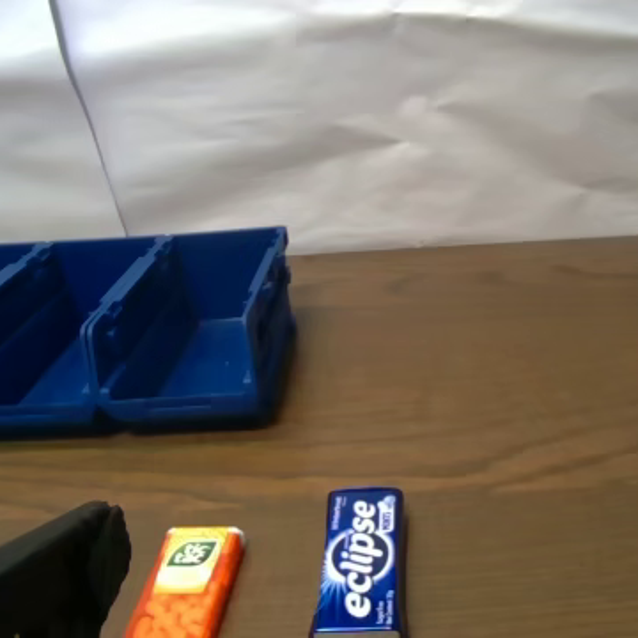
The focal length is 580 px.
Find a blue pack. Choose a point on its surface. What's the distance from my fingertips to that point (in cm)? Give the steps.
Where the fingertips would meet: pixel (407, 503), depth ≈ 9.9 cm
Blue pack: pixel (360, 562), depth ≈ 26.3 cm
Forward = object depth - fingertip depth = 26.3 - 9.9 = 16.4 cm
Right of the fingertips ≈ -2.1 cm
Down from the fingertips ≈ 7.8 cm
Straight-line distance = √(forward² + right² + down²) = √(16.4² + (-2.1)² + 7.8²) = 18.3 cm
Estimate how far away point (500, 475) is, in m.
0.336
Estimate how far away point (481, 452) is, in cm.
35.3
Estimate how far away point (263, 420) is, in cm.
38.9
